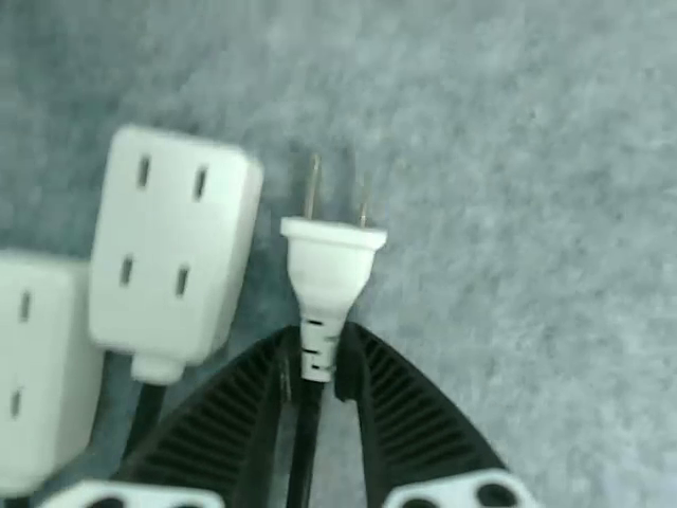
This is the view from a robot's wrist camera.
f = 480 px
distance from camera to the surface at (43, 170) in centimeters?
13.8
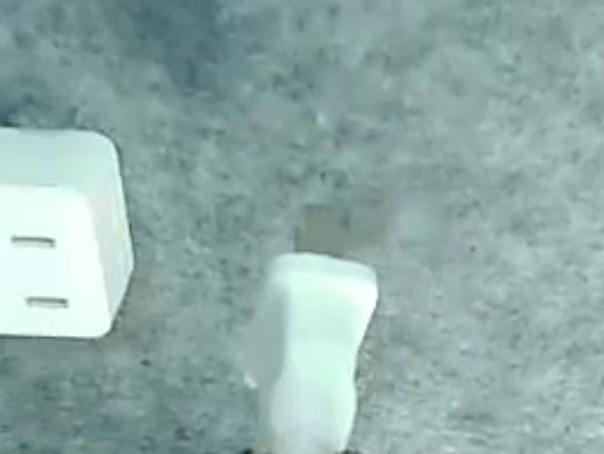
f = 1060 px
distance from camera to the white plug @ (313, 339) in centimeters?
13.4
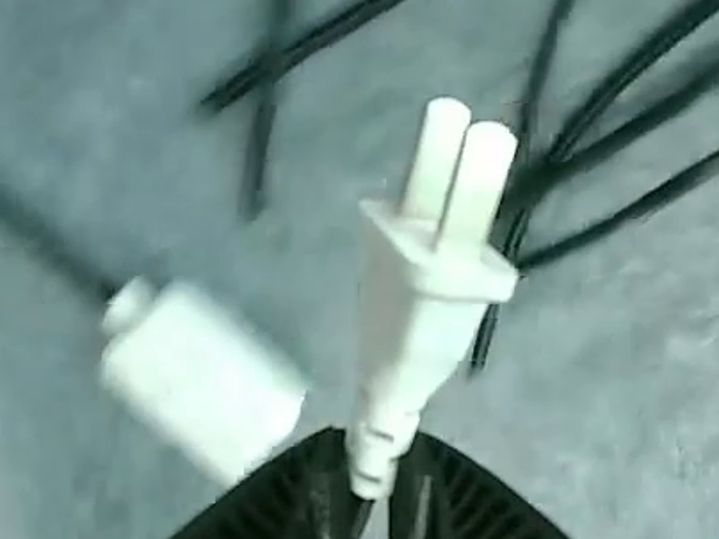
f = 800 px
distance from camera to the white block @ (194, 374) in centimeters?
21.5
